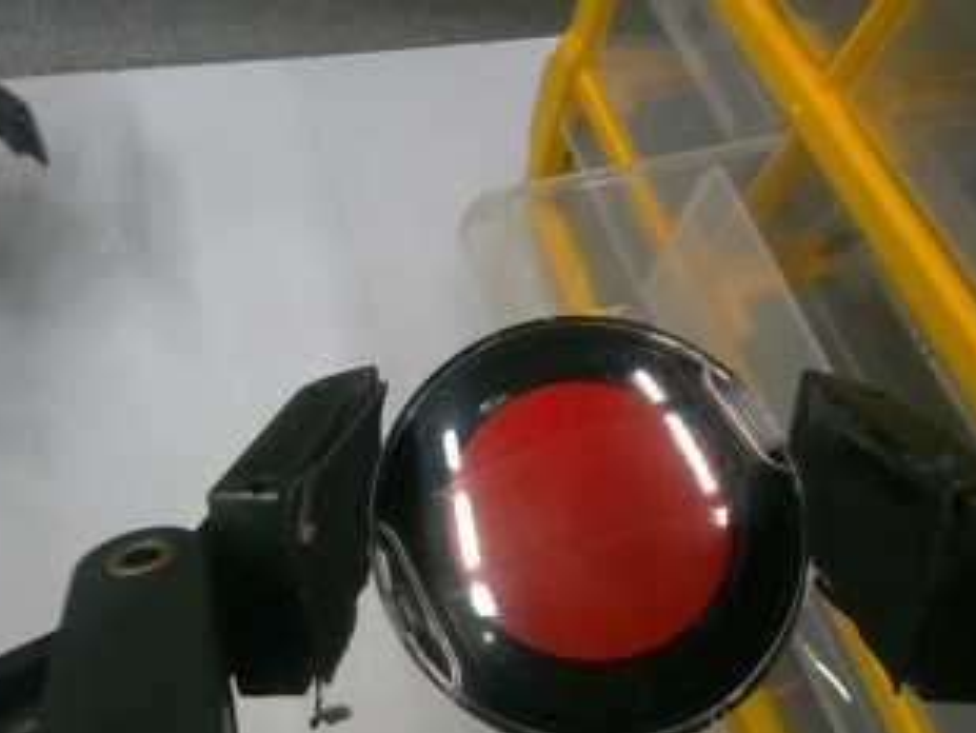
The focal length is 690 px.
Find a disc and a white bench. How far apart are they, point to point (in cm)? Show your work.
Disc: pixel (585, 551), depth ≈ 7.8 cm
White bench: pixel (194, 238), depth ≈ 38.7 cm
Difference across the image ≈ 21.4 cm
Depth difference = 38.7 − 7.8 = 30.9 cm
Total distance = √(difference across the image² + depth difference²) = √(21.4² + 30.9²) = 37.6 cm
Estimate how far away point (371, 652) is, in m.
0.309
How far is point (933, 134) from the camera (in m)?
0.171
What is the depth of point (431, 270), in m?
0.404
